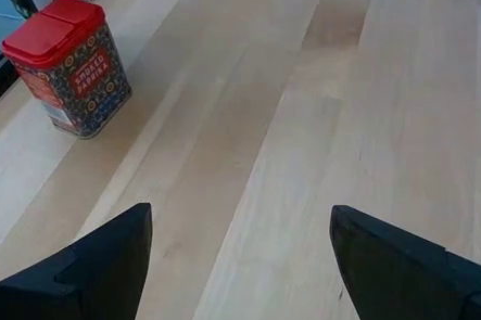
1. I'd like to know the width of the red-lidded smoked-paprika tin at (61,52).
7.0 centimeters
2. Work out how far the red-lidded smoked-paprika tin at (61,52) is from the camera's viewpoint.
22.5 centimeters
